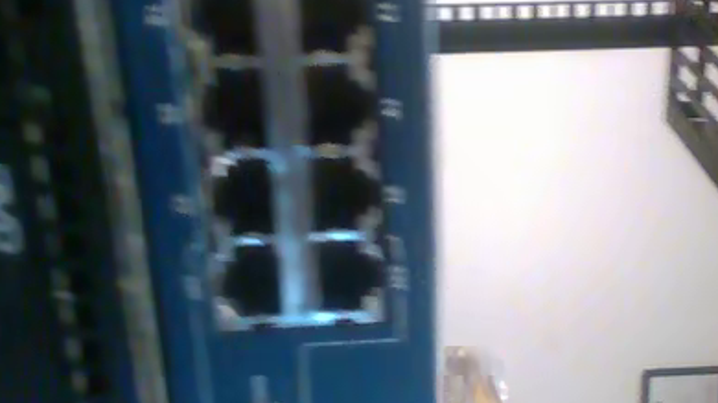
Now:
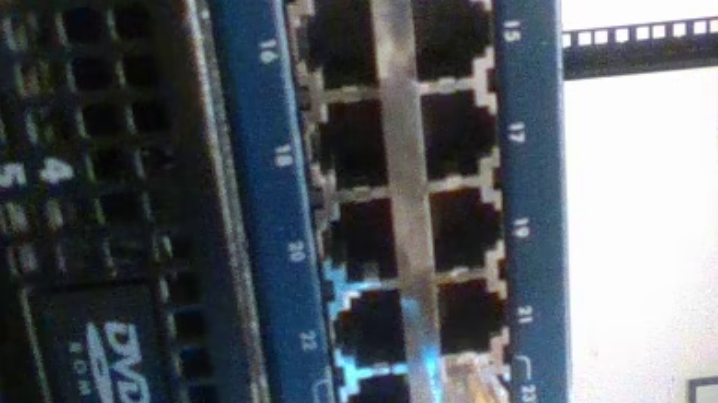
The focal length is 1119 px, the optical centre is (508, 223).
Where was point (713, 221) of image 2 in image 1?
[676, 214]
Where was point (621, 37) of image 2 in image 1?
[582, 12]
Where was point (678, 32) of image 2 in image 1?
[638, 11]
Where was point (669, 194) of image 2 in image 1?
[634, 184]
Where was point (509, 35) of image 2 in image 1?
out of view
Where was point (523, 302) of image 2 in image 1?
[392, 183]
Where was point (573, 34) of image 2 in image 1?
[535, 6]
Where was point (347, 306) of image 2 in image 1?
[220, 174]
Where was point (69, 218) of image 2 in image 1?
out of view
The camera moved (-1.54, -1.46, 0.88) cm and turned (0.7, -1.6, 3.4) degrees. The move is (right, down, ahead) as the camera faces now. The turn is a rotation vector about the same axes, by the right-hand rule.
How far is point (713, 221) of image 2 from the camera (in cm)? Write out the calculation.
Same point in image 1: (676, 214)
Lens distortion: small
With the camera's turn undone = (676, 214) rotated by (-0.7, 1.6, -3.4) degrees = (708, 217)
Parallax in x = 708 − 713 = -5 px, too small to triangulate
Depth ≈ 423.5 cm
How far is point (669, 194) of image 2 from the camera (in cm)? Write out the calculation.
Same point in image 1: (634, 184)
Lens distortion: small
With the camera's turn undone = (634, 184) rotated by (-0.7, 1.6, -3.4) degrees = (664, 189)
Parallax in x = 664 − 669 = -5 px, too small to triangulate
Depth ≈ 416.2 cm
